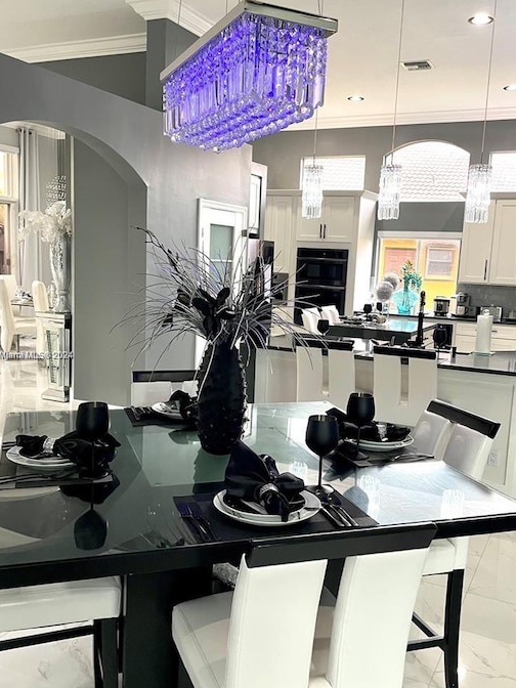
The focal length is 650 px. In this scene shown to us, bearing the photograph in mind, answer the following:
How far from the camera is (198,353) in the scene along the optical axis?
5926 millimetres

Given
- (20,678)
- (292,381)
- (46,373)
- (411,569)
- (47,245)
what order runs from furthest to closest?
(47,245), (46,373), (292,381), (20,678), (411,569)

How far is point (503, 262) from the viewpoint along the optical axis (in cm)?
798

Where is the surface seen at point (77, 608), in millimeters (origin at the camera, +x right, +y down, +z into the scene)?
(-510, 748, 1840)

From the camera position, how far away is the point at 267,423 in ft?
9.24

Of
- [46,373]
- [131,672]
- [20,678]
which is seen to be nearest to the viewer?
[131,672]

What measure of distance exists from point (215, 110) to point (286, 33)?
1.50 ft

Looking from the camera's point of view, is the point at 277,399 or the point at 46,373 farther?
the point at 46,373

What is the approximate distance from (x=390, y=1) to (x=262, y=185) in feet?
14.3

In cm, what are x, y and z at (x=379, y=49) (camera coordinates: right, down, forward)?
(109, -265, 593)

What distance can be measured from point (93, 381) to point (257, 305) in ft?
13.9

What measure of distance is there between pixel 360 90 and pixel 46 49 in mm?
3339

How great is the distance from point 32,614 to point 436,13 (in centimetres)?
496

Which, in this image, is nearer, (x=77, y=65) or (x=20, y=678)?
(x=20, y=678)

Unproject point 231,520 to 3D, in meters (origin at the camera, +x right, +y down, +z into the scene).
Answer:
(-0.07, 0.46, 1.69)

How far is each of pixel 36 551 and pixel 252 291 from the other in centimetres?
113

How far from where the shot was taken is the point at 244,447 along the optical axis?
183cm

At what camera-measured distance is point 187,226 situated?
559cm

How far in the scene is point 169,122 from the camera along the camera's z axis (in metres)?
3.30

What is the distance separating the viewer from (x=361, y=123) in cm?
879

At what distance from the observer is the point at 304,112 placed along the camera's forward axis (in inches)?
106

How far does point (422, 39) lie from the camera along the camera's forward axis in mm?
5587
